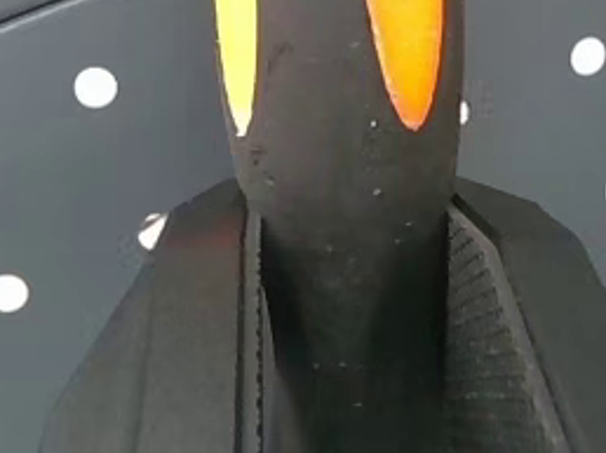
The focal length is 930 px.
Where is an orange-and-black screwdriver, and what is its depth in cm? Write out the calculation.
Pixel: (327, 24)
Edges: (227, 106), (462, 96)
Apparent size = √((462 − 227)² + (106 − 96)²) = 235 px
Real size ≈ 2.1 cm
Depth = focal length × real size ÷ apparent size = 930 × 2.1 ÷ 235 = 8.3 cm
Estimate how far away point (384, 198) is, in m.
0.081
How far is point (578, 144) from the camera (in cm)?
14.7
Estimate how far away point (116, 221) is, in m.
0.132
